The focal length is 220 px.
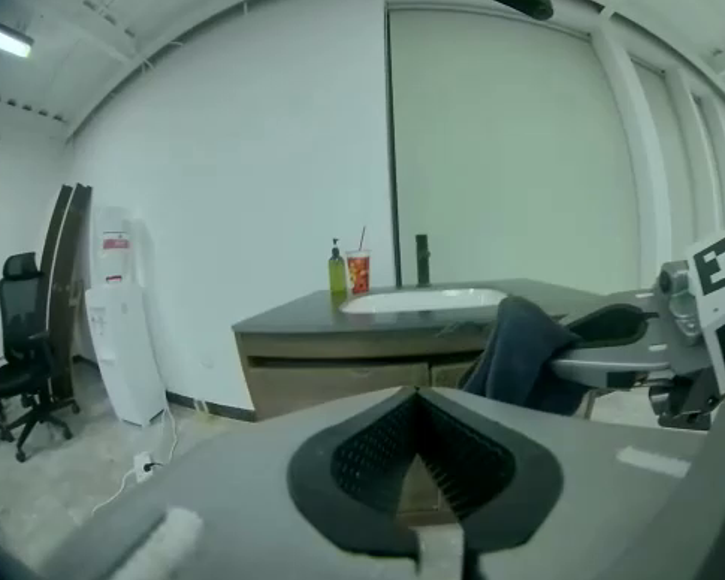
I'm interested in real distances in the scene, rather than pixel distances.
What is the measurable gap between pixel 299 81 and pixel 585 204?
1.635 meters

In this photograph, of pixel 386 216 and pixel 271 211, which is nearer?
pixel 386 216

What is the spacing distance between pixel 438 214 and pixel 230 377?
1377 mm

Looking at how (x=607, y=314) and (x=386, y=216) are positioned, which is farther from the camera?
(x=386, y=216)

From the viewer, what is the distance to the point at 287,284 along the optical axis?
100.2 cm

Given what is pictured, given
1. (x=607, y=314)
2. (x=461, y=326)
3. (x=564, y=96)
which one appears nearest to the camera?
(x=607, y=314)

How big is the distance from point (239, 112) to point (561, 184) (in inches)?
68.27

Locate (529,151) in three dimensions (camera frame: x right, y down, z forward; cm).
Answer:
(83.3, -72.1, 83.0)

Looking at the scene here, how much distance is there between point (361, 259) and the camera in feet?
2.387

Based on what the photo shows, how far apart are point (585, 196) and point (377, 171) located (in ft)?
3.739

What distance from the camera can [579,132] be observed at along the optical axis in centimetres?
72.5

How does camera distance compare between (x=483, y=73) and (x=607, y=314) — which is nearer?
(x=607, y=314)

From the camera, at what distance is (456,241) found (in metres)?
0.996

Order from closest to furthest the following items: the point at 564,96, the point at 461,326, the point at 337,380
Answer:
the point at 461,326
the point at 337,380
the point at 564,96

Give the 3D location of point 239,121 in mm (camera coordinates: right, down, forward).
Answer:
(-663, -832, 944)

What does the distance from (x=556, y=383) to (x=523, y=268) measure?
106.6 centimetres

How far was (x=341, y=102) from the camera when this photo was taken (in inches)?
33.20

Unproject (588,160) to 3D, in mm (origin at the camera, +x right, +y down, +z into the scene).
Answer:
(1225, -730, 745)

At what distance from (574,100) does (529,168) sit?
0.636 meters

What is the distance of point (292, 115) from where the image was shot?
0.892m

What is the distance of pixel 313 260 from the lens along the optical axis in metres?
0.964

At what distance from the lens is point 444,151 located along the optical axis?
36.74 inches

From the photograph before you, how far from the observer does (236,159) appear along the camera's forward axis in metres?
0.971
